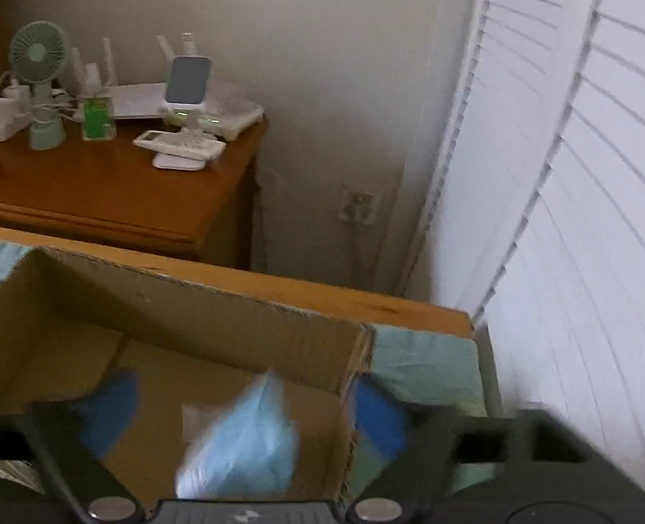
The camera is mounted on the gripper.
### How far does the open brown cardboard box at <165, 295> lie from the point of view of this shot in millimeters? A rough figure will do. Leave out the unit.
263

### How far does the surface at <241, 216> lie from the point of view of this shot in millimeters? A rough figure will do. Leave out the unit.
797

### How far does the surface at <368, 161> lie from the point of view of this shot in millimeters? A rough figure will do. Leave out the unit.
878

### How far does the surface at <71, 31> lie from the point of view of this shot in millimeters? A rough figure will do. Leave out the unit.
717

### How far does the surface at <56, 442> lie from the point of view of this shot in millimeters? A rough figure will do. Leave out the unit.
64

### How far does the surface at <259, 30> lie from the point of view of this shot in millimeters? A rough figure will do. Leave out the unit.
729

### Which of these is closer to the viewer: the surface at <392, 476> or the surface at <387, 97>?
surface at <392, 476>

